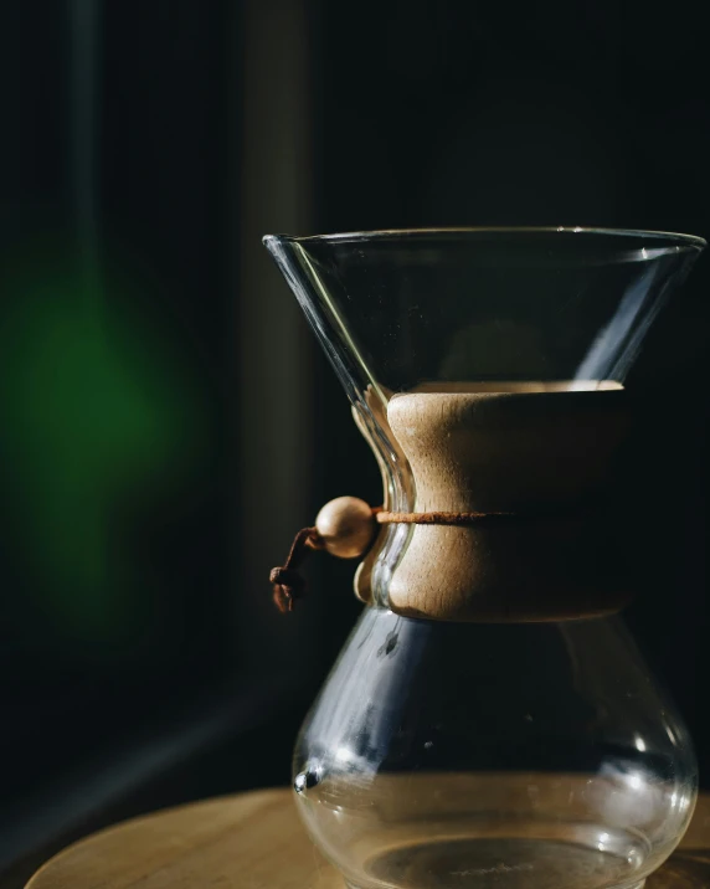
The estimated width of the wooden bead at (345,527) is 2 cm.
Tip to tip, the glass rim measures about 13 cm.
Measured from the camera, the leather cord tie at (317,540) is 62 cm away.
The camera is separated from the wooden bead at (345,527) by 61 cm.
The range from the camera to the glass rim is 56 cm.
